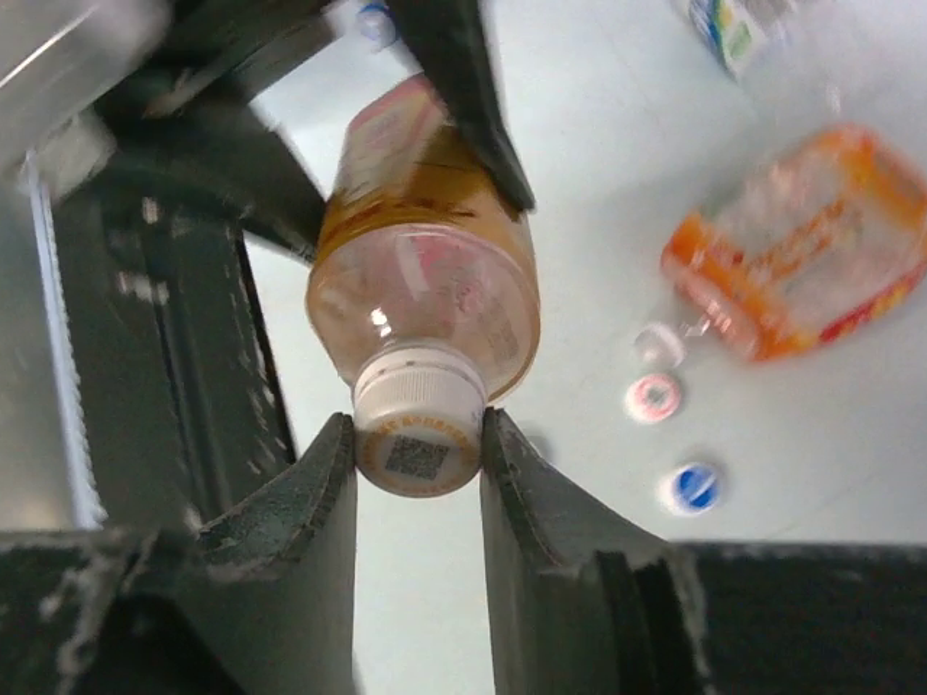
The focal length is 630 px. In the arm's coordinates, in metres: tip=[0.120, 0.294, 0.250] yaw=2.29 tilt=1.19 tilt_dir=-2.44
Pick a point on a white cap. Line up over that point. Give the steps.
White cap: at (420, 390)
Where the gripper would land: (420, 423)
Error right in the picture ≈ 0.000 m
Error up in the picture ≈ 0.003 m
Picture right, in the arm's axes = (cos(yaw), sin(yaw)) = (cos(2.29), sin(2.29)) = (-0.659, 0.752)
Picture up, in the arm's axes = (-sin(yaw), cos(yaw)) = (-0.752, -0.659)
Move = error right × picture right + error up × picture up = 0.000 × (-0.659, 0.752) + 0.003 × (-0.752, -0.659) = (-0.002, -0.002) m
Goal = tip + move = (0.120, 0.294) + (-0.002, -0.002) = (0.118, 0.292) m
Length of the move = √((-0.002)² + (-0.002)²) = 0.003 m
Lined up before the move (within 0.02 m)? 0.003 < 0.02, so yes
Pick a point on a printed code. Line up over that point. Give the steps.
Printed code: at (416, 456)
Where the gripper would land: (420, 423)
Error right in the picture ≈ -0.001 m
Error up in the picture ≈ -0.010 m
Picture right, in the arm's axes = (cos(yaw), sin(yaw)) = (cos(2.29), sin(2.29)) = (-0.659, 0.752)
Picture up, in the arm's axes = (-sin(yaw), cos(yaw)) = (-0.752, -0.659)
Move = error right × picture right + error up × picture up = -0.001 × (-0.659, 0.752) + (-0.010) × (-0.752, -0.659) = (0.008, 0.006) m
Goal = tip + move = (0.120, 0.294) + (0.008, 0.006) = (0.128, 0.300) m
Length of the move = √(0.008² + 0.006²) = 0.010 m
Lined up before the move (within 0.02 m)? 0.010 < 0.02, so yes
